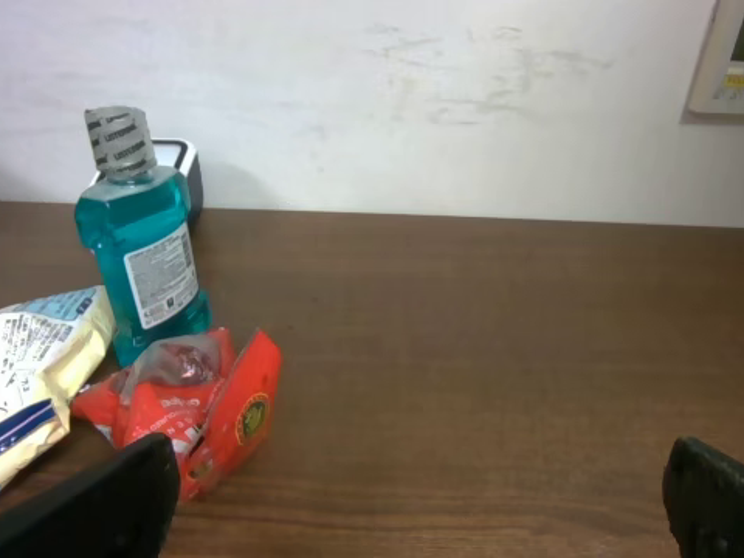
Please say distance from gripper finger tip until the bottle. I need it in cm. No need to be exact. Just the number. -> 28
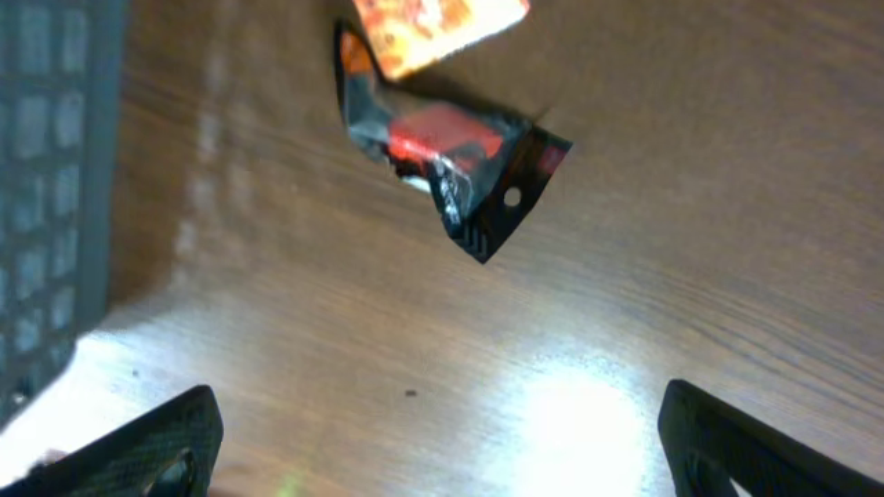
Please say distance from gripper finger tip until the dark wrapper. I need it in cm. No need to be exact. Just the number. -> 16
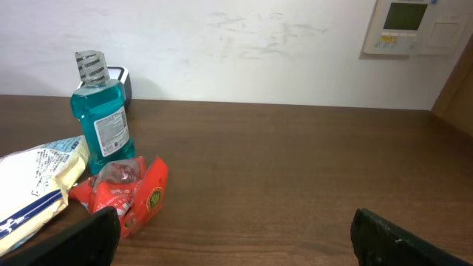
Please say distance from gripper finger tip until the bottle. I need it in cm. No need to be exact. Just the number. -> 28
